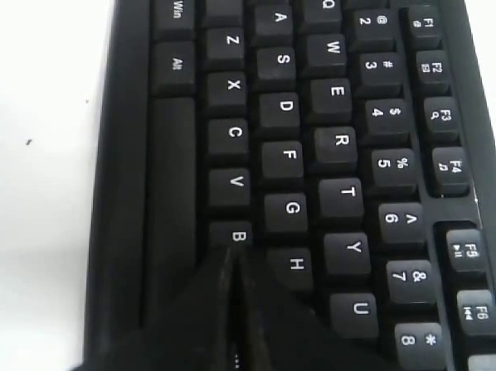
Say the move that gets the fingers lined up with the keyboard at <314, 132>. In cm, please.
Right 2.9 cm; up 3.9 cm

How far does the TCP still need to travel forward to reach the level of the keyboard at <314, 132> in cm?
Roughly 4.3 cm

